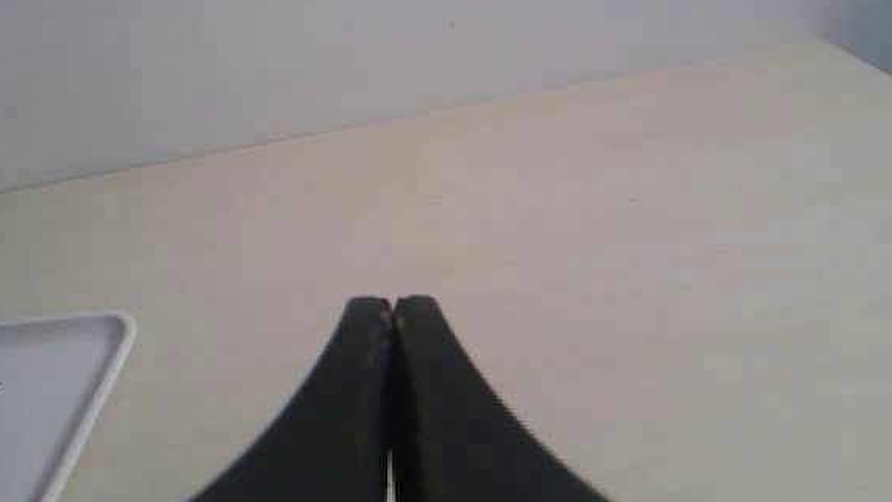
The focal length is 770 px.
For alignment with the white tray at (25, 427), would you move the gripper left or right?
left
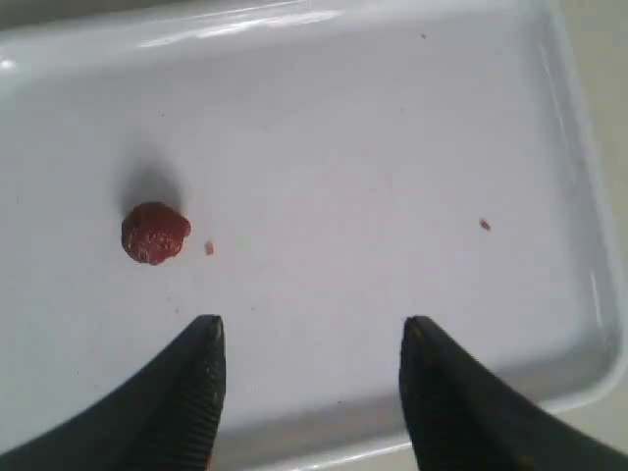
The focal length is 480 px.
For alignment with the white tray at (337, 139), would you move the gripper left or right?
right
